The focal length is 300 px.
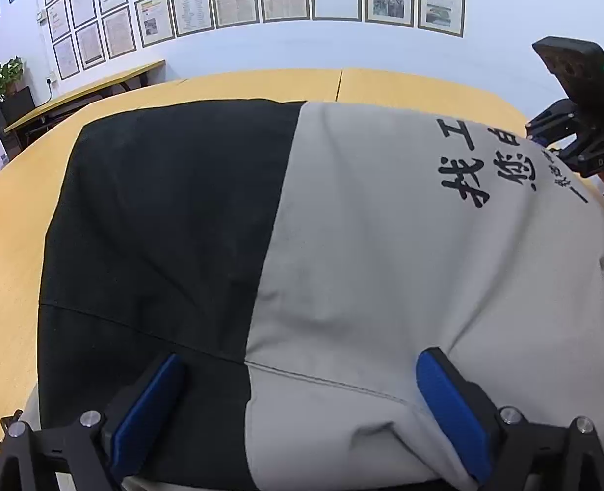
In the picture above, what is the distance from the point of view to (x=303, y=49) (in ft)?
4.314

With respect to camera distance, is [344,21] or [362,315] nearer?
[362,315]

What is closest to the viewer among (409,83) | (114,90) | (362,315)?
(362,315)

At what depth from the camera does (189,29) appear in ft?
4.066

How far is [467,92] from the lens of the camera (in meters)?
0.590

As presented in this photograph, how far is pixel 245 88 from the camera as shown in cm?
55.6

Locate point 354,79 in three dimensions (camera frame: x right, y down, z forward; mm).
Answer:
(118, -375, 593)

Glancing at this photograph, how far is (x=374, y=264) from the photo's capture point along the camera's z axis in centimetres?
14.5

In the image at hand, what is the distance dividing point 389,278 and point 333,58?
61.01 inches

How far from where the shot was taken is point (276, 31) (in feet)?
4.107

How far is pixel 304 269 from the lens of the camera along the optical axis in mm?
144

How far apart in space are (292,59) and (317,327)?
5.213 ft

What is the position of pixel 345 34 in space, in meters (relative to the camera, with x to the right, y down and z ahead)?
(0.216, -1.071, 1.230)

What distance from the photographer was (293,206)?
156 mm

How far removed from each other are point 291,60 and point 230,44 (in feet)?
1.115

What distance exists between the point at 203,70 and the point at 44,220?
1.502 meters

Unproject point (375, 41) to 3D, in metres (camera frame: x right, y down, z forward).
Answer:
(0.368, -1.039, 1.231)

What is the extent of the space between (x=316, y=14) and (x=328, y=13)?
60 mm

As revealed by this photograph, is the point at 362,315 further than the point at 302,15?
No

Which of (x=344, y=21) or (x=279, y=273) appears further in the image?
(x=344, y=21)

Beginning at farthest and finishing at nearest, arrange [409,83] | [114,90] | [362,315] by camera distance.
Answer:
[114,90] > [409,83] > [362,315]

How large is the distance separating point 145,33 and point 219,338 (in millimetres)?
1888

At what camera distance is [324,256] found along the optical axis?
146 mm
